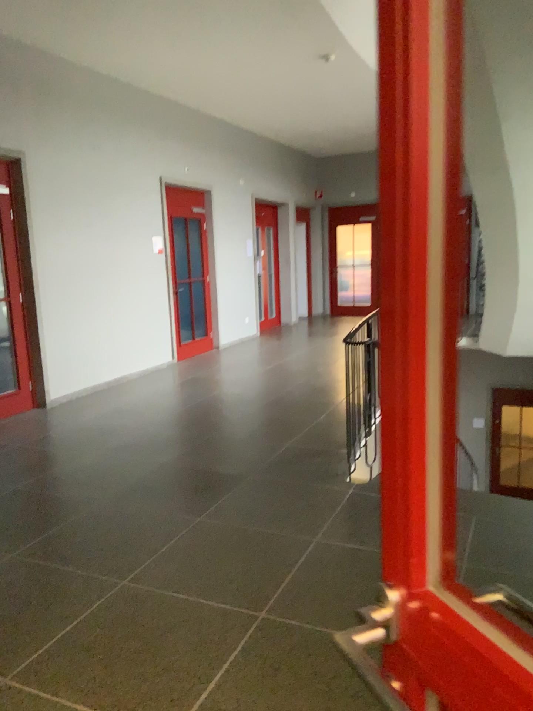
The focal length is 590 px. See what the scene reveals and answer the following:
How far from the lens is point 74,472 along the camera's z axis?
159 inches

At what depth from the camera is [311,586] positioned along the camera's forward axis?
8.46 ft

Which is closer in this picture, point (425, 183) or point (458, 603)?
point (425, 183)

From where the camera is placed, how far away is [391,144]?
0.56 metres

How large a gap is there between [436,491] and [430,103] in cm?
40

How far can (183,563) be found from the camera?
281cm

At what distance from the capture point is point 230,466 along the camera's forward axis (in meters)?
4.09

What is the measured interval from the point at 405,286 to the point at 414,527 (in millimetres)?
241

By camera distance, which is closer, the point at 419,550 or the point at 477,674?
the point at 477,674

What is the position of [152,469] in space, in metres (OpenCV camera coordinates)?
(-0.78, 0.84, 4.07)

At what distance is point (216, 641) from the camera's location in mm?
2238

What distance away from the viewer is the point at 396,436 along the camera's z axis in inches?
23.8

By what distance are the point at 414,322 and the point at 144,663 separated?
6.66 ft

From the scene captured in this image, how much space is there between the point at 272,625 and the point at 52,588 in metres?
1.03

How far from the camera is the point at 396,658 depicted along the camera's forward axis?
66 cm

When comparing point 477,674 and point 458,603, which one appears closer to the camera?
point 477,674

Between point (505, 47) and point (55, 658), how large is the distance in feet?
13.9

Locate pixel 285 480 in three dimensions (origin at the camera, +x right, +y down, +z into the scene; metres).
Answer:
(0.13, 0.86, 3.80)

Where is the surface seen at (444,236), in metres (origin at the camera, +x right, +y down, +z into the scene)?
(0.17, -0.11, 0.57)

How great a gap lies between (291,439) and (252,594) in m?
2.17

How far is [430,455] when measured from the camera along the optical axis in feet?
2.05
